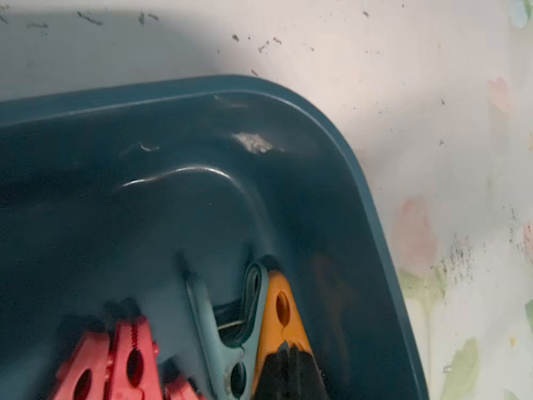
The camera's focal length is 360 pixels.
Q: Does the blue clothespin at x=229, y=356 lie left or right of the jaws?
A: Left.
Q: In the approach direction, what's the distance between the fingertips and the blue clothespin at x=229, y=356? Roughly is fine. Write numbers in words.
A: Three centimetres.
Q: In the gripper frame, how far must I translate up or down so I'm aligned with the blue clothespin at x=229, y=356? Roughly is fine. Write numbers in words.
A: Down five centimetres.
